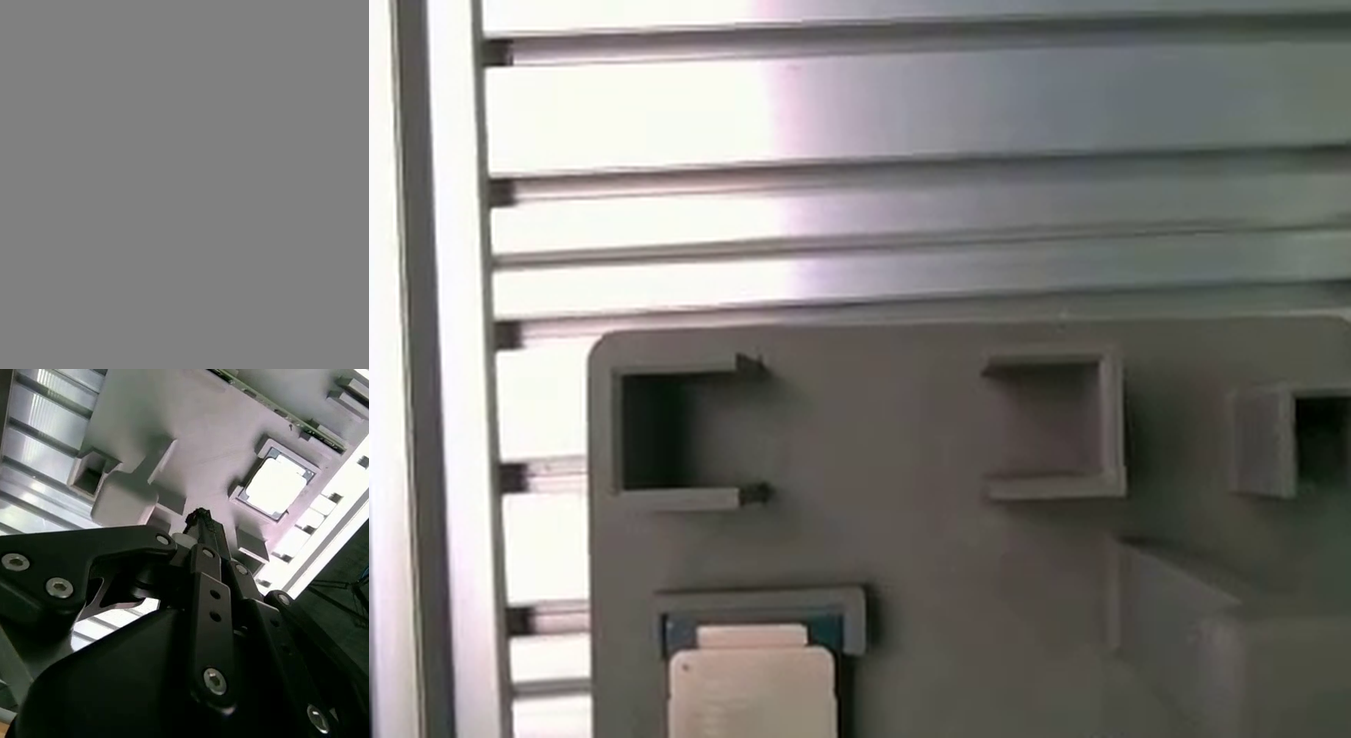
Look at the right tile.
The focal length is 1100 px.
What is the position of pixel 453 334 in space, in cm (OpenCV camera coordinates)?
(-11.1, -0.9, 32.0)

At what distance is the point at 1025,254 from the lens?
1.028ft

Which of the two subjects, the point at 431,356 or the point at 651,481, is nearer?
the point at 651,481

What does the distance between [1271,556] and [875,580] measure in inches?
4.40

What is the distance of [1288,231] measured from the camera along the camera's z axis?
1.015 feet

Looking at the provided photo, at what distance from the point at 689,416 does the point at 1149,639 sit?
138 millimetres

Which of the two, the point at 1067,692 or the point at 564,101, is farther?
the point at 564,101

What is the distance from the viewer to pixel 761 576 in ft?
1.005

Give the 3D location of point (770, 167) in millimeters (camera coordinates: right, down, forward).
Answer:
(-25, -57, 319)

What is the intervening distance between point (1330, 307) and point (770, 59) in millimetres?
177

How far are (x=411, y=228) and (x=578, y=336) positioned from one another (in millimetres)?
55

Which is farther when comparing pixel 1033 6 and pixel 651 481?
pixel 1033 6

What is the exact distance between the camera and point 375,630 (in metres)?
0.316

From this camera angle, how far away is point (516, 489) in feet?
1.048

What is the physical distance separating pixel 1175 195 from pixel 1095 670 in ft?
0.451

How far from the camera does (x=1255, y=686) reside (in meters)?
0.162

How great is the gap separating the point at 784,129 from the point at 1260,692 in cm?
21.3

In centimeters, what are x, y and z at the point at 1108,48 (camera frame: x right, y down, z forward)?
(7.2, -9.3, 31.4)

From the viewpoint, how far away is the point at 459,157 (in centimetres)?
32.3

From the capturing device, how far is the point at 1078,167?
1.030 ft

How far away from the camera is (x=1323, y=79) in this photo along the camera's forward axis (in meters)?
0.310
